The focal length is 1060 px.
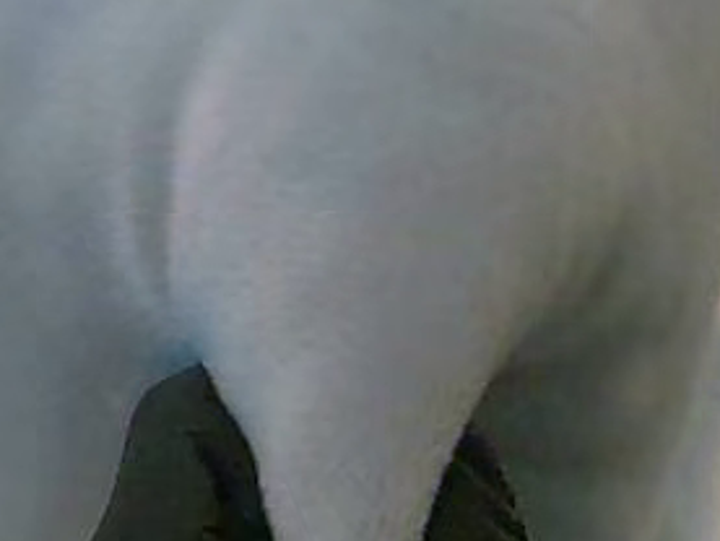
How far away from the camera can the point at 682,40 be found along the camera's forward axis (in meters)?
0.132

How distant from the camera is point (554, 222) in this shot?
92 mm

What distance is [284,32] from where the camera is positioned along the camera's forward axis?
98 mm

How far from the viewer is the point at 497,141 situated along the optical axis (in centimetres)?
9.1

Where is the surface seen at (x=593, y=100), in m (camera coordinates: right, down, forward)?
(0.021, -0.016, 0.104)

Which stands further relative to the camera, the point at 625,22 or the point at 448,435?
the point at 625,22

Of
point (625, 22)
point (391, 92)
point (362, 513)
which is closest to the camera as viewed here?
point (362, 513)

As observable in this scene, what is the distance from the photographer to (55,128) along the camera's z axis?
0.103 meters

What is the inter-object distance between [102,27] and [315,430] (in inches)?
2.21

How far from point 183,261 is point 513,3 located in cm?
4.2

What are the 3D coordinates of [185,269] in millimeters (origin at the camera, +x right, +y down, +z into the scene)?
(-15, 0, 88)

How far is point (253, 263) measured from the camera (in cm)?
8.2

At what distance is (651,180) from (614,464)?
0.038 m

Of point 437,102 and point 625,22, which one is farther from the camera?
point 625,22

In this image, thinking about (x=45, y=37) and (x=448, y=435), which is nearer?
(x=448, y=435)

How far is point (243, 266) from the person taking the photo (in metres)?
0.082

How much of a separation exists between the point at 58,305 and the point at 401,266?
0.121 feet

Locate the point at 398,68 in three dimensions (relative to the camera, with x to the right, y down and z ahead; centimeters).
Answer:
(0.3, -1.7, 9.3)

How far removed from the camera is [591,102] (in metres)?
0.103

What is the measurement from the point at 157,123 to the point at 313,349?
0.113ft

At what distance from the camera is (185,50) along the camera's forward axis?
0.101 m

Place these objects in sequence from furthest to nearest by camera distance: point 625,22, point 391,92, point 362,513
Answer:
point 625,22, point 391,92, point 362,513

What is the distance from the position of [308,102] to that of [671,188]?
4.5cm
